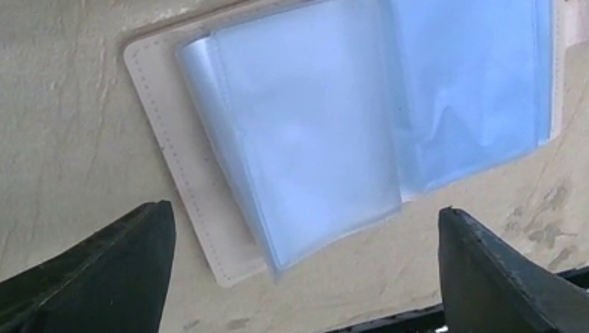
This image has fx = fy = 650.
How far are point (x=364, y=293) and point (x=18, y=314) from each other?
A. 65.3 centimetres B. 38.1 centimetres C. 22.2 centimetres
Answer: C.
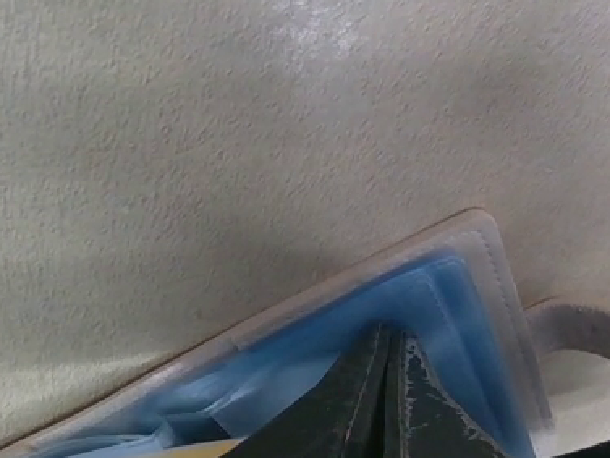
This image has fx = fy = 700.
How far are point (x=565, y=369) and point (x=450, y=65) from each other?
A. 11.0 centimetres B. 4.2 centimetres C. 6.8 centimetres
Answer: A.
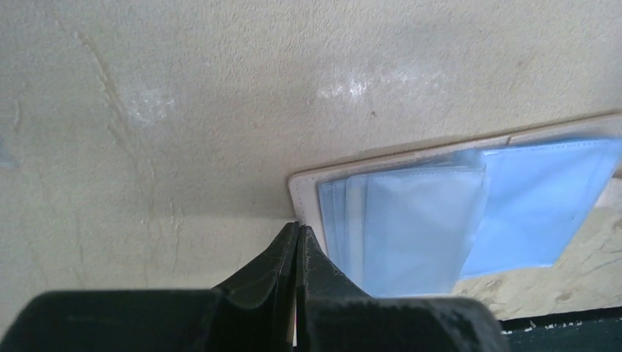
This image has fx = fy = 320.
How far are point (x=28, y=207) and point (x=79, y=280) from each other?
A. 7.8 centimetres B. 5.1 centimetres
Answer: B.
